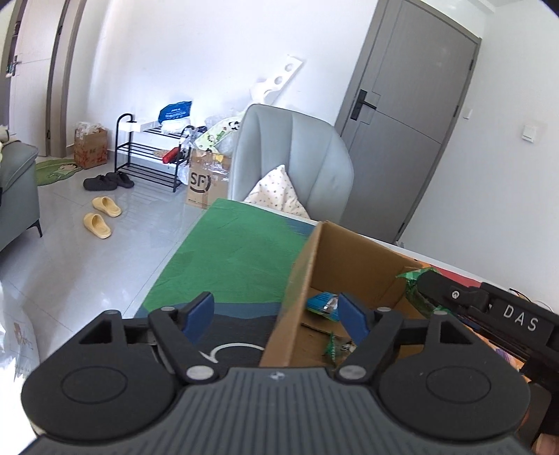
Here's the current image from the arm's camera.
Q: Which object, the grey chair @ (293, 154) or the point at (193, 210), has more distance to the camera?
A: The point at (193, 210)
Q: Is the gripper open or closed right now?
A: The gripper is open.
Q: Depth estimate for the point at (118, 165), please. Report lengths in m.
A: About 1.94 metres
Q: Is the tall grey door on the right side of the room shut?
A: Yes, the tall grey door is shut.
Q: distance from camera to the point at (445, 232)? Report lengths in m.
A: About 1.45 metres
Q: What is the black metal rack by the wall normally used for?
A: Storing shoes or small items.
